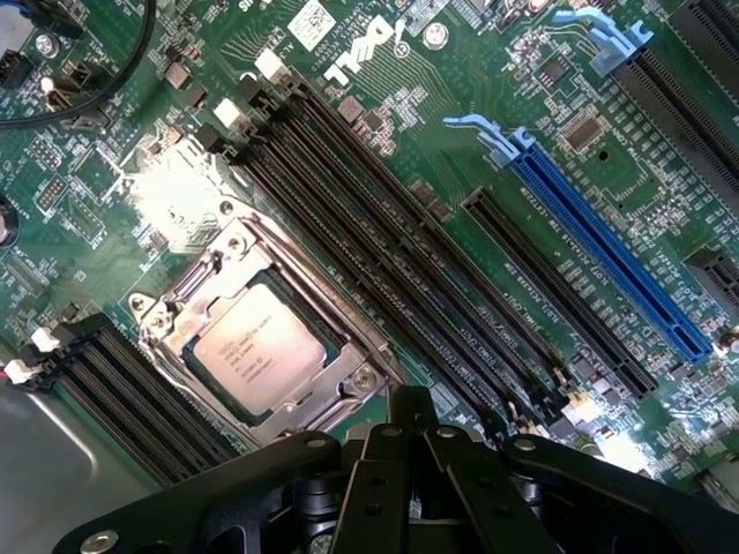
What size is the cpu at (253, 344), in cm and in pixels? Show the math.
Physical span ~ 3.8 cm
Endpoints: (225, 315), (294, 388)
Span in pixels = sqrt((294 - 225)**2 + (388 - 315)**2) = 100 px
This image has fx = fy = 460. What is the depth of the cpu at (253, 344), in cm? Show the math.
Distance from the camera = focal length * physical span / span in pixels = 460 * 3.8 / 100 = 17.5 cm
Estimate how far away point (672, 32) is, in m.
0.136
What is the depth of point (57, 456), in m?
0.184
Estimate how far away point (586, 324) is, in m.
0.151
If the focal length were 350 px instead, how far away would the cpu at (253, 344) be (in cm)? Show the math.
Distance from the camera = focal length * physical span / span in pixels = 350 * 3.8 / 100 = 13.3 cm
